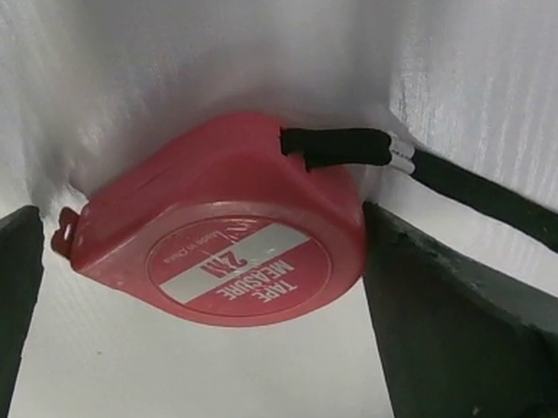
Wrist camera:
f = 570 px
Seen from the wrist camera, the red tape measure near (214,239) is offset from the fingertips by 0.3 centimetres right.
